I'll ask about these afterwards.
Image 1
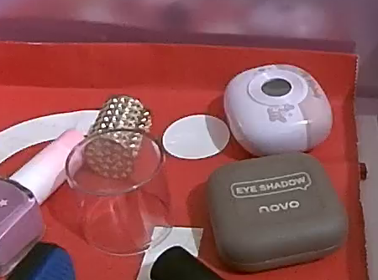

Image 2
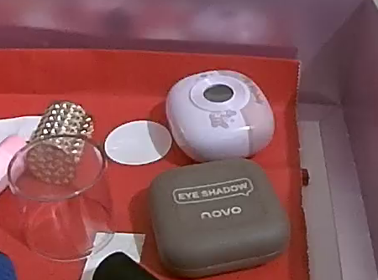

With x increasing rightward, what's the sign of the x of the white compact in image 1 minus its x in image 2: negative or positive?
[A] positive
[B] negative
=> A
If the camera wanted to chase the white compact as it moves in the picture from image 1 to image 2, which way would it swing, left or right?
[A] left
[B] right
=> A
